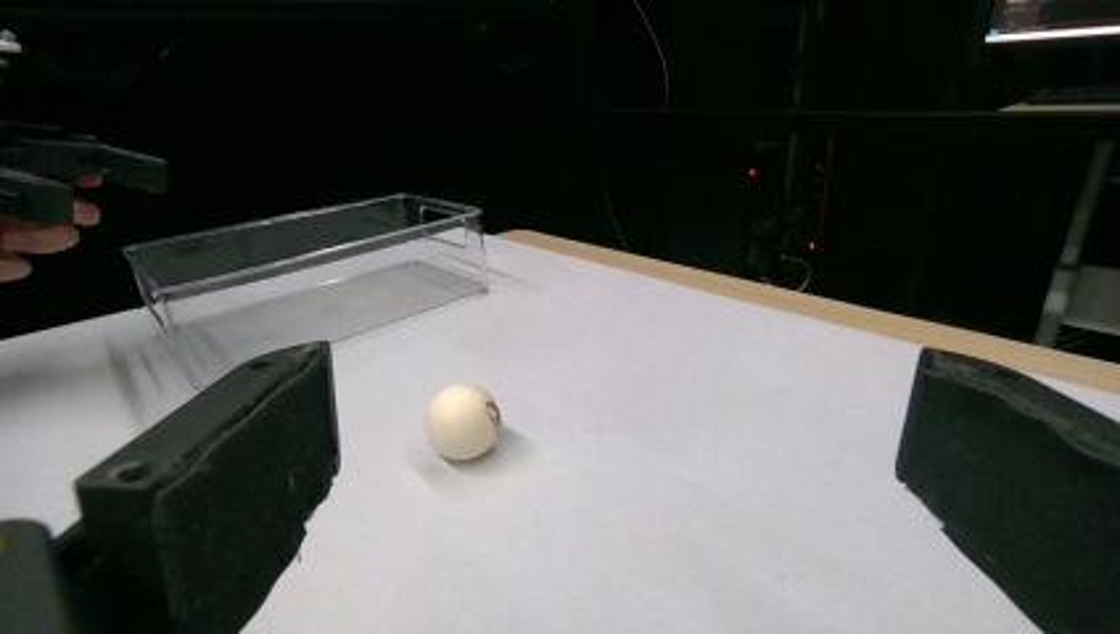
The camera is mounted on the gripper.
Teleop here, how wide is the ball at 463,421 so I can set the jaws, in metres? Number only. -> 0.039
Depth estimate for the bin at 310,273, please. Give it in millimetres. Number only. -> 422
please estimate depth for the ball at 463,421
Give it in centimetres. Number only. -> 28.7
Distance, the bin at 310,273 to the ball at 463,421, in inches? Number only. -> 8.2
